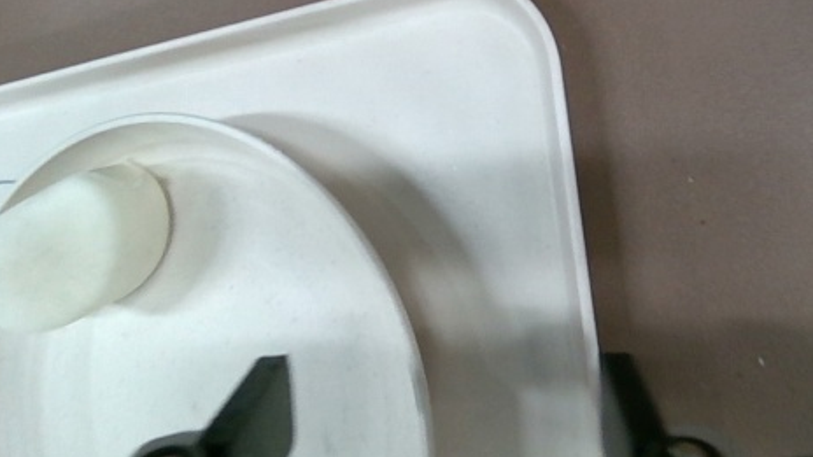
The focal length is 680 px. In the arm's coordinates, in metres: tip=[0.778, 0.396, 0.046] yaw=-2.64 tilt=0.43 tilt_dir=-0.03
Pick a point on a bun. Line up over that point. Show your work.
Bun: pixel (65, 246)
Where the gripper would land: (497, 347)
Gap right in the image ≈ -0.133 m
Gap up in the image ≈ 0.031 m
Image right, in the arm's axes = (cos(yaw), sin(yaw)) = (cos(-2.64), sin(-2.64)) = (-0.877, -0.481)
Image up, in the arm's axes = (-sin(yaw), cos(yaw)) = (0.481, -0.877)
Move = gap right × image right + gap up × image up = -0.133 × (-0.877, -0.481) + 0.031 × (0.481, -0.877) = (0.132, 0.037) m
Goal = tip + move = (0.778, 0.396) + (0.132, 0.037) = (0.910, 0.433) m
Length of the move = √(0.132² + 0.037²) = 0.137 m
Lined up already (within 0.02 m)? 0.137 ≥ 0.02, so no
